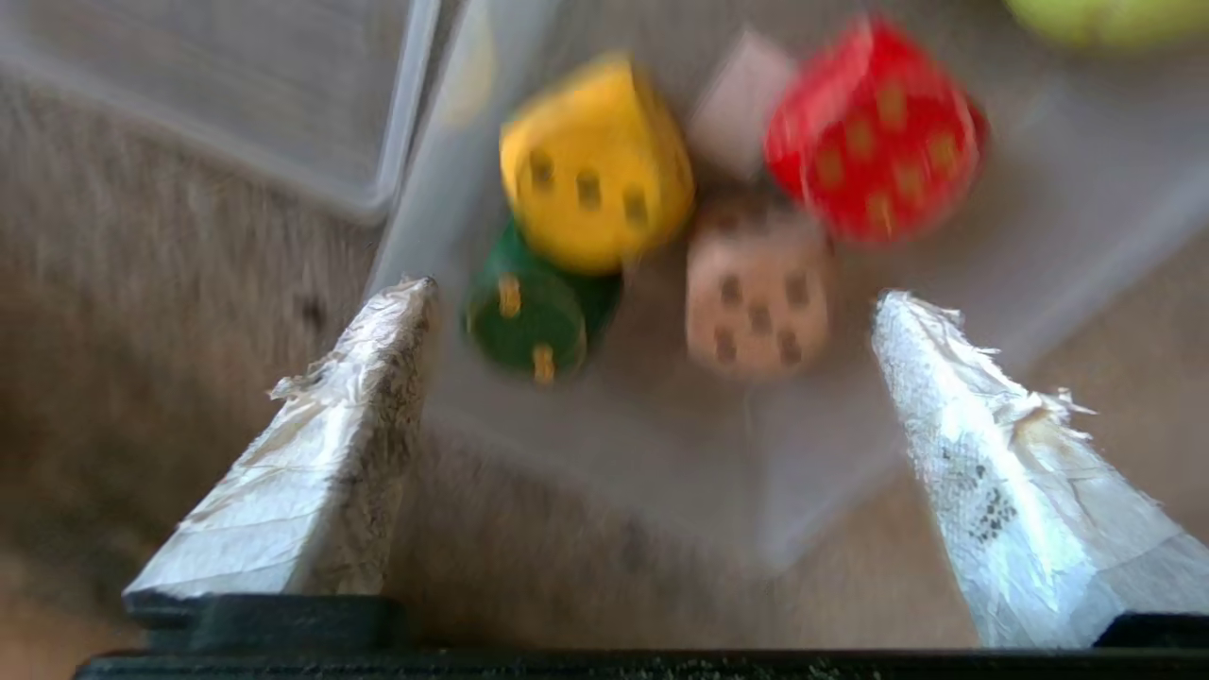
To stop the red die at column 879, row 130 from being pushed sideways into the yellow die at column 593, row 157, which side of the red die at column 879, row 130 should a stopper go on, right or left, as the camera sees it? -> Left
Going sideways from the left border of the picture to the red die at column 879, row 130, would the path cross the yellow die at column 593, row 157's horizontal position? -> Yes
